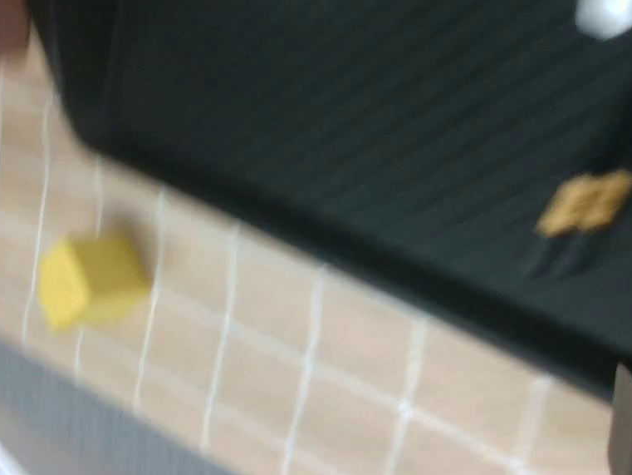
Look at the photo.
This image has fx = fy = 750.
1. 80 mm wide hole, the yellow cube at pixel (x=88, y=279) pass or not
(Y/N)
Y
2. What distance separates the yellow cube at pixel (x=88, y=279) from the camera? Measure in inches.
14.8 in
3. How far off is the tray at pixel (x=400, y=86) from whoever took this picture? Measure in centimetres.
29.4 cm
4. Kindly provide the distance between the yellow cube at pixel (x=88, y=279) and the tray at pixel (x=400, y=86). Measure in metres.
0.190 m
